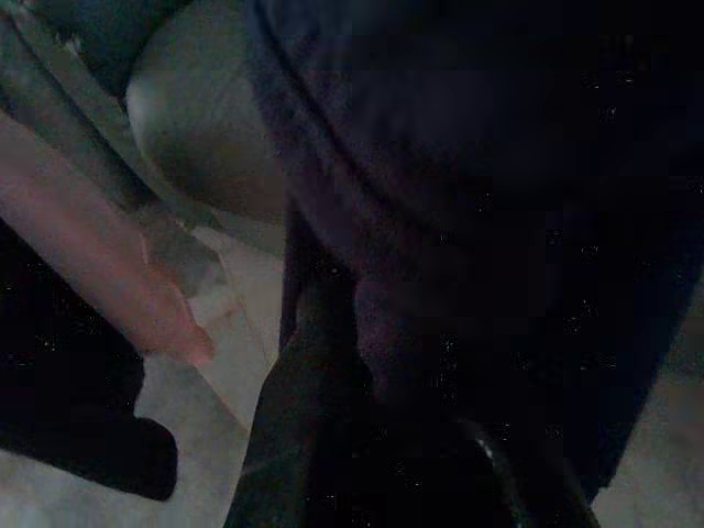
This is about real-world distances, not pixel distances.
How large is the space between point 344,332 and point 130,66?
0.594 meters

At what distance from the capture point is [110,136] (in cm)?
66.6

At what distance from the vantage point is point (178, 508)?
662mm

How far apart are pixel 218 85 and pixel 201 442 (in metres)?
0.542

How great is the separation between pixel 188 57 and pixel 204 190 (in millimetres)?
154

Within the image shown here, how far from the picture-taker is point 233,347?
0.794 meters

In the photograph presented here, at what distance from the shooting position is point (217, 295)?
0.847 meters

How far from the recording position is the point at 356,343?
63 millimetres

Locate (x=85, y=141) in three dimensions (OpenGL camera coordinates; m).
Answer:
(-0.430, 0.202, -0.696)

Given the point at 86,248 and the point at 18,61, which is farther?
the point at 18,61

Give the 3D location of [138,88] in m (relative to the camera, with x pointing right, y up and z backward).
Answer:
(-0.260, 0.215, -0.522)

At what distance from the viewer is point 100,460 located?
37.5cm

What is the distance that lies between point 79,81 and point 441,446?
66.4 cm

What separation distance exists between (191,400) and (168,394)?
47mm

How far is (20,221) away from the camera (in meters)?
0.330

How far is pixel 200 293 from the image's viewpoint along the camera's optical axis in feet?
2.803

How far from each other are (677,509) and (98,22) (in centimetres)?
92.5

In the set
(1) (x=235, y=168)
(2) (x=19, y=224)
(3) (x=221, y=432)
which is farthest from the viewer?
(3) (x=221, y=432)

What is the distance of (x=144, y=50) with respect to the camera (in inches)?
20.76

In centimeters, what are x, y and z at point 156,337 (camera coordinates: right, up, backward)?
(-20.4, -7.0, -45.2)

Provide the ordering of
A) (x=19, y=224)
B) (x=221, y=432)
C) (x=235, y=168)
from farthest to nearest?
(x=221, y=432), (x=235, y=168), (x=19, y=224)

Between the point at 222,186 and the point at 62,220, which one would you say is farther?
the point at 222,186

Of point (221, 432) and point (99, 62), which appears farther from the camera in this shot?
point (221, 432)
